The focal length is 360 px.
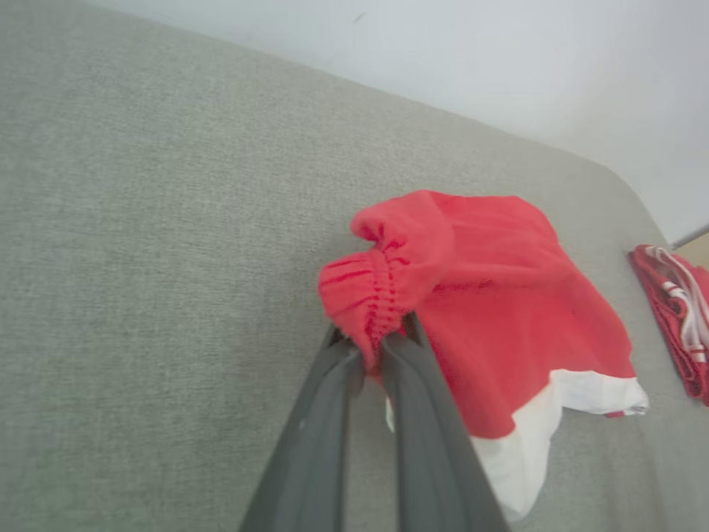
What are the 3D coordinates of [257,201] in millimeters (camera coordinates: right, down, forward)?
(-58, -39, 219)

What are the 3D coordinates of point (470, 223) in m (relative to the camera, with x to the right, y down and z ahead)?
(0.075, -0.028, 0.230)

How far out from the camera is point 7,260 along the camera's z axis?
0.15m

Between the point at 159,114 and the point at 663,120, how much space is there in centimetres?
84.3

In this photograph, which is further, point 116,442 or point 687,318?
point 687,318

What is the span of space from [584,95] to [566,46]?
0.11 meters

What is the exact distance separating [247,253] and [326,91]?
19.4cm

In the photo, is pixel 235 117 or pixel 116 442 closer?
pixel 116 442

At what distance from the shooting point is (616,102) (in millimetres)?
601

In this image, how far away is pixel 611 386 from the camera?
236 mm

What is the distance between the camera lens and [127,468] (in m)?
0.14

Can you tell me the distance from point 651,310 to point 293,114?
39.5 cm

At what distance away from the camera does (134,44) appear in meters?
0.26

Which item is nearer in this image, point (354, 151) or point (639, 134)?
point (354, 151)

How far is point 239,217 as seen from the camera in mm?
208

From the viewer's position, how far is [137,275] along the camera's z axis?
0.559ft

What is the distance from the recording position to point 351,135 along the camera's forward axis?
293mm
